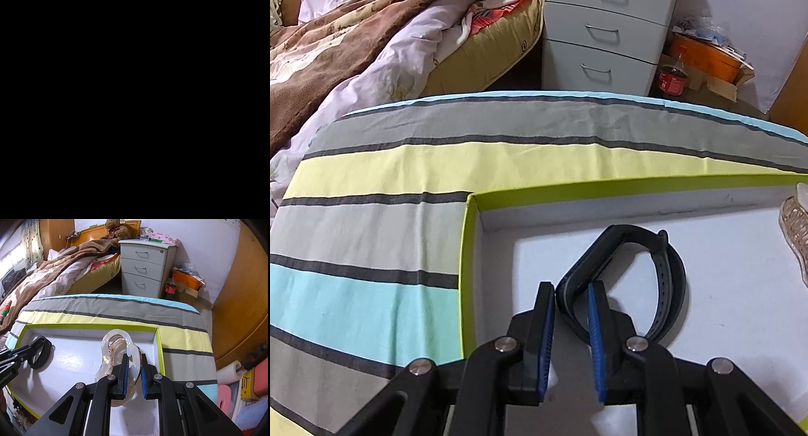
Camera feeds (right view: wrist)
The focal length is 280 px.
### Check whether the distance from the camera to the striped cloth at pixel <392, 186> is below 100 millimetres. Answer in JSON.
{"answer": false}

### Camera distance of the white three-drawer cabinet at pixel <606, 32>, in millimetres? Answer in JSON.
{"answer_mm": 693}

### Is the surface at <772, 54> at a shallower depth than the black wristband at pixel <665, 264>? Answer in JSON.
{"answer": false}

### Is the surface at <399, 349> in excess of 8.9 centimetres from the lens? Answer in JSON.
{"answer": true}

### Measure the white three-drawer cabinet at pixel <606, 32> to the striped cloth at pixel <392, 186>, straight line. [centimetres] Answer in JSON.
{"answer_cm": 80.6}

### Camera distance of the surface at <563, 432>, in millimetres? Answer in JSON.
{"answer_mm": 96}

